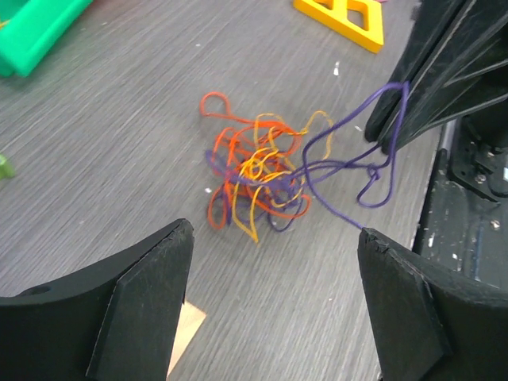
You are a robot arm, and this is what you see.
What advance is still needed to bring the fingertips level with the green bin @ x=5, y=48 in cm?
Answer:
15.3 centimeters
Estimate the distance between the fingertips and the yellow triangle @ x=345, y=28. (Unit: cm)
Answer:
38.4 centimeters
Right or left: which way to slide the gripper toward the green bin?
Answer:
left
